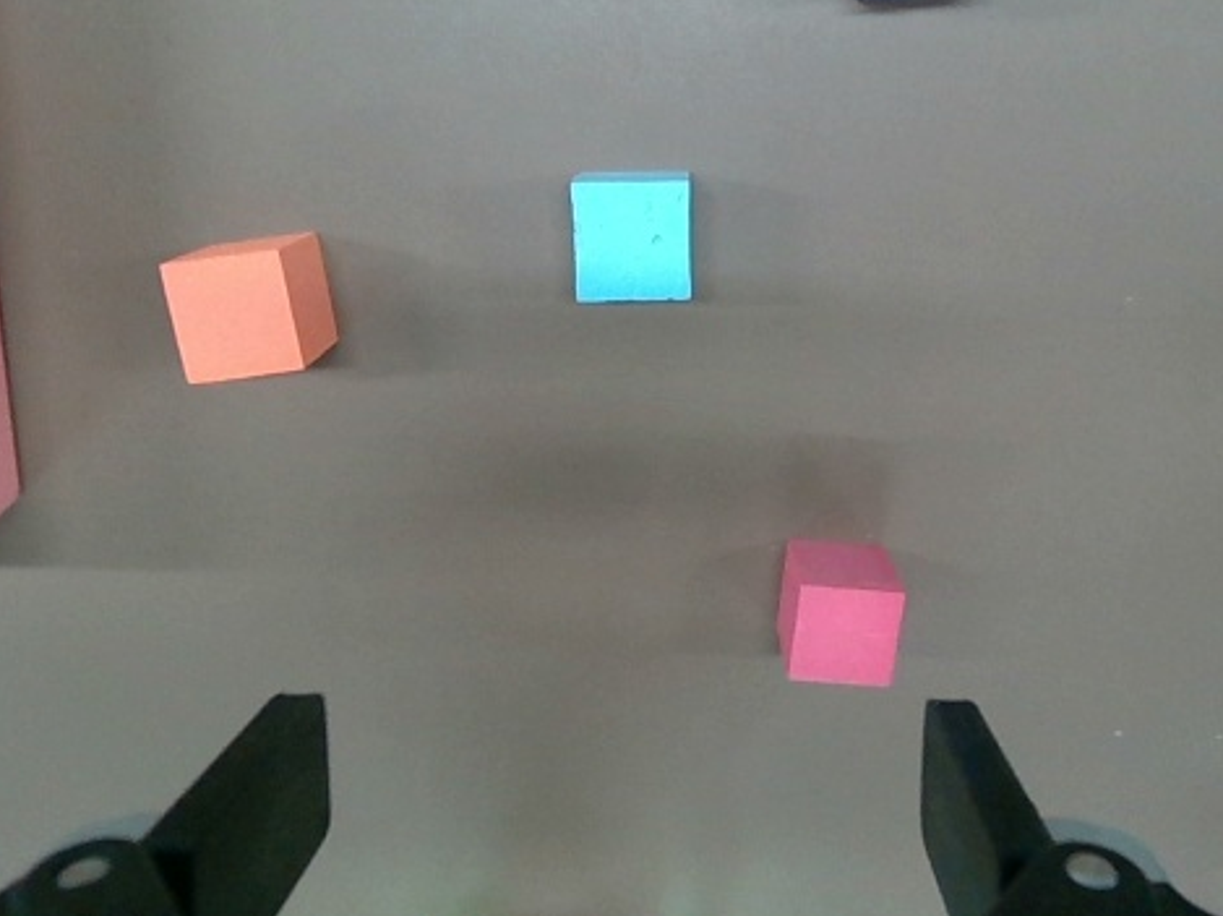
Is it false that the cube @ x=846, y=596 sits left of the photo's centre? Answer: Yes
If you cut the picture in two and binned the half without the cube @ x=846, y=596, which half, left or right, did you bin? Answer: Left
